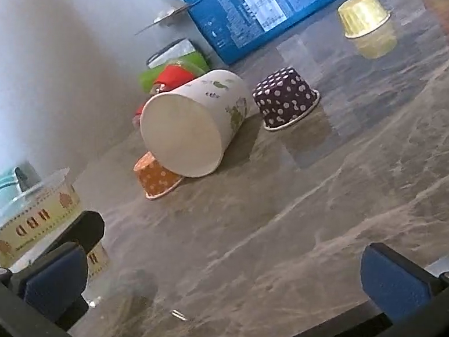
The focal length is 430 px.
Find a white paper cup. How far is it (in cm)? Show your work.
Pixel: (189, 125)
Opposite edges: (183, 85), (218, 166)
Size in the image = √((218 − 183)² + (166 − 85)²) = 88 px
True size ≈ 6.5 cm
Distance = focal length × true size ÷ size in the image = 430 × 6.5 ÷ 88 = 31.8 cm
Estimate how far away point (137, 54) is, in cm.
87.1
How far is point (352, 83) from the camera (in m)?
0.30
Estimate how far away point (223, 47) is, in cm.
61.1
